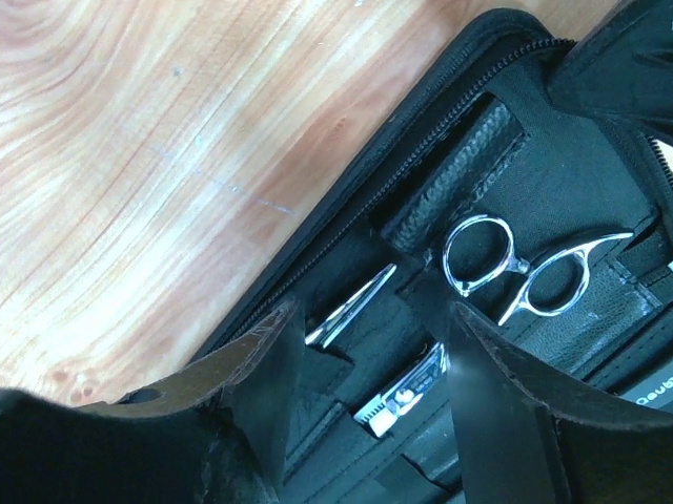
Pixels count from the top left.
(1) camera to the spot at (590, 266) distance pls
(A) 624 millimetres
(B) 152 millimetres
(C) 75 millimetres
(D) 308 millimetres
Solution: B
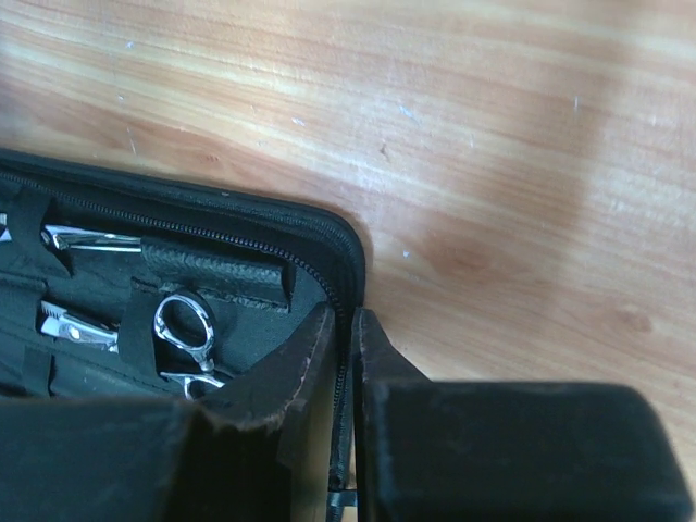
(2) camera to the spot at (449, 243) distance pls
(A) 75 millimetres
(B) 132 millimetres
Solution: B
